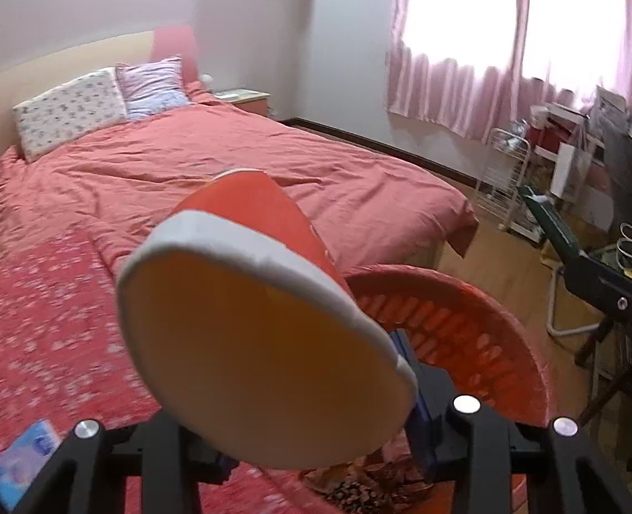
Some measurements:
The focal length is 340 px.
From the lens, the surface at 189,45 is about 1.88 m away.
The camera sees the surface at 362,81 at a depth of 2.46 m.
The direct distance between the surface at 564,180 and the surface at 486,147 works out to 0.79 m.
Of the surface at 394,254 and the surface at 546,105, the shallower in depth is the surface at 394,254.
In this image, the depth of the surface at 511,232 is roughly 1.76 m.
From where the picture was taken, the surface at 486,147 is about 2.00 m away.
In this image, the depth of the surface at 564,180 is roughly 1.31 m.
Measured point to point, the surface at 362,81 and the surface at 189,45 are 1.35 m apart.
